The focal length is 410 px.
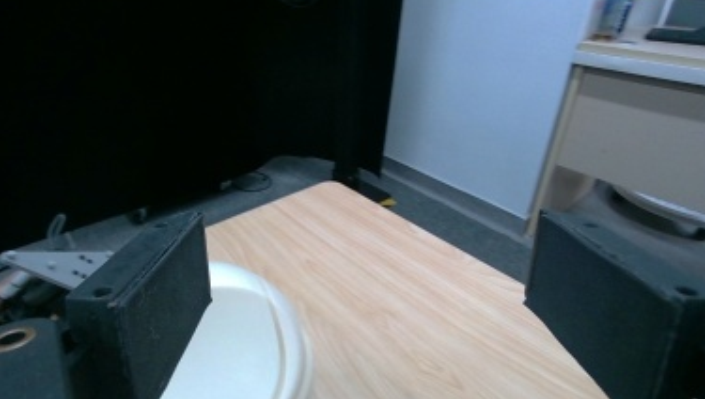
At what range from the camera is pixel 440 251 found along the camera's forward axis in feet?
1.93

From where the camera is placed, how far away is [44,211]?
1246mm

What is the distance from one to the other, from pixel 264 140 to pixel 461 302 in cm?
134.3

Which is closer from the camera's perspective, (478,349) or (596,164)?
(478,349)

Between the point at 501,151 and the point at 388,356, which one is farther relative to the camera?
the point at 501,151

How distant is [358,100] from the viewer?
5.269 feet

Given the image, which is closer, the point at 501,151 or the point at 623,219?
the point at 501,151

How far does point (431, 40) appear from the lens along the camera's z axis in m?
1.67

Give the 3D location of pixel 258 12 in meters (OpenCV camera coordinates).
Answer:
(-0.334, -0.663, 1.439)

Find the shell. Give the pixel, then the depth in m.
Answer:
(235,354), 0.224 m

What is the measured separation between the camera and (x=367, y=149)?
1732 millimetres

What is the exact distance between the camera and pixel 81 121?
1.21 m

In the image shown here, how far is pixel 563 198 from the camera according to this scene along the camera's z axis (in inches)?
67.72

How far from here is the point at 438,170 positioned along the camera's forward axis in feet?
6.16

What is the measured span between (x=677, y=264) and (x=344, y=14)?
4.857ft

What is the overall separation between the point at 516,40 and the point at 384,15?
0.46 m

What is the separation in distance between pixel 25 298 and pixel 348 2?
1359 millimetres

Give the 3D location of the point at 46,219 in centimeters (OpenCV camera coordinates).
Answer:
(-98.7, 6.4, 126.2)
